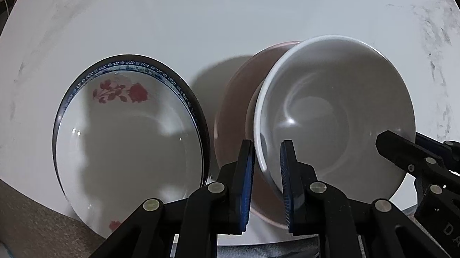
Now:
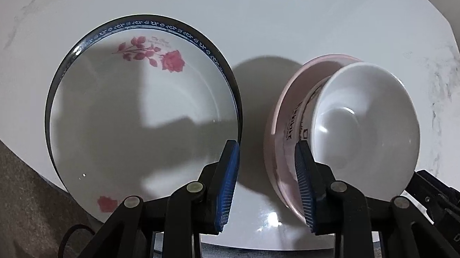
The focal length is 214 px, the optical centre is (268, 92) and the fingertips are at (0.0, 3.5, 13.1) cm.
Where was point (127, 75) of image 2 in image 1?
[106, 115]
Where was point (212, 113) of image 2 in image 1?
[179, 129]
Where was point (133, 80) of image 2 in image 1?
[113, 118]
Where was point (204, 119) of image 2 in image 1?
[175, 137]
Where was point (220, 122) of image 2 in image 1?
[187, 136]
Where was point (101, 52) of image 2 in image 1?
[82, 101]
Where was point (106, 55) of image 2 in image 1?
[86, 103]
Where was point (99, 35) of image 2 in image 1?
[76, 88]
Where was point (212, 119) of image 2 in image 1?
[180, 136]
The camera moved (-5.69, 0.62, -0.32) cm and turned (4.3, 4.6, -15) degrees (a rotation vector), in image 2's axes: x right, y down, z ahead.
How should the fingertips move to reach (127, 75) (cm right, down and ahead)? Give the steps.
Same point in image 1: (106, 115)
Lens distortion: too large to triangulate
Depth ~ 17.2 cm
Right of the camera ~ -13.5 cm
Down from the camera ~ -1.6 cm
From the fingertips = (right, down, depth) - fingertips = (-13.5, -1.6, 17.2) - (0.0, 3.5, 13.1) = (-13.5, -5.1, 4.1) cm
Would the fingertips close on that exact spot? no
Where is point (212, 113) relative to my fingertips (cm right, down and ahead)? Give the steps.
Same point in image 1: (179, 129)
Lens distortion: too large to triangulate
Depth ~ 18.1 cm
Right of the camera = (x - centre x) * depth / focal length = (212 - 268) * 18.1 / 214 = -4.7 cm
Down from the camera = (y - centre y) * depth / focal length = (113 - 92) * 18.1 / 214 = 1.8 cm
From the fingertips = (right, down, depth) - fingertips = (-4.7, 1.8, 18.1) - (0.0, 3.5, 13.1) = (-4.7, -1.7, 5.0) cm
Would the fingertips close on that exact spot? no
